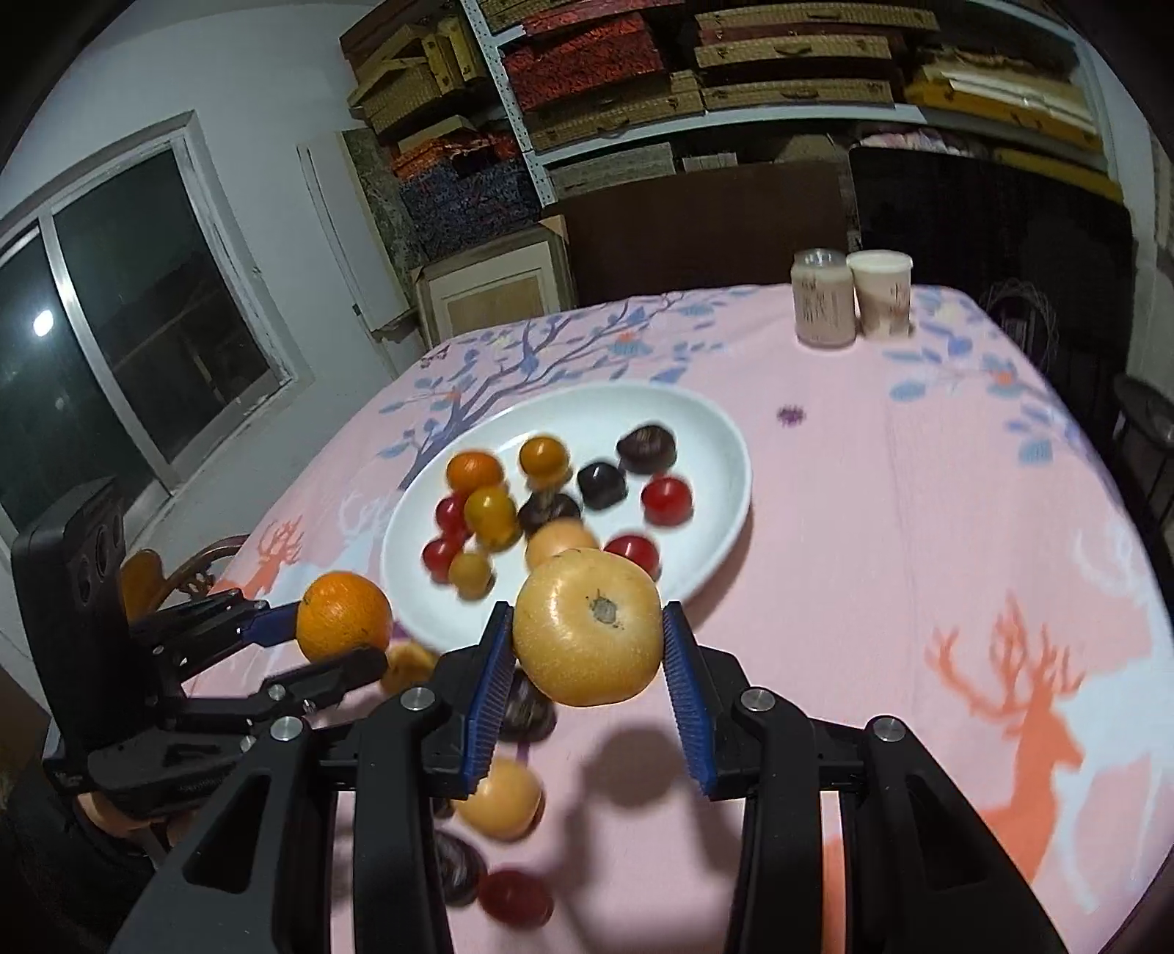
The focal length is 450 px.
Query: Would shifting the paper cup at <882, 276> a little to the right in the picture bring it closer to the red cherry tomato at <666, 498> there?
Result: No
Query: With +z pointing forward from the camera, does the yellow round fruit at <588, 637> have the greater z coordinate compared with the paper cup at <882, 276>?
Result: No
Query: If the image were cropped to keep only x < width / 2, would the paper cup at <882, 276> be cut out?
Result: Yes
